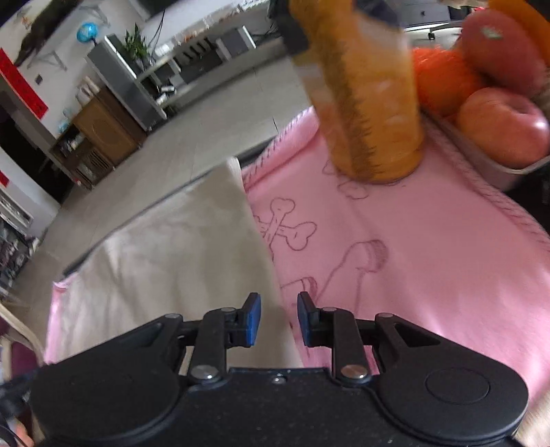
Going straight from point (143, 134) to the pink towel at (412, 258) covers two hundred twenty-six centimetres.
Going straight from the orange bottle at (365, 92) to point (72, 148) covers two hundred forty-six centimetres.
Going straight from point (253, 176) to point (149, 152) covers one hundred seventy-three centimetres.
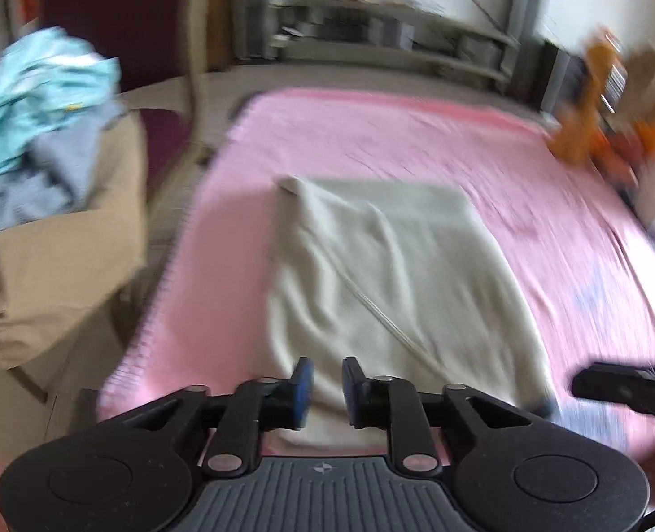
Going straight from the cream garment at (394, 284) to the pink blanket at (524, 159) covers forty-three centimetres.
Going straight from point (277, 286) to point (568, 164) covers sixty centimetres.
Going straight from point (184, 52) to point (470, 17) covers two hundred thirty-three centimetres.
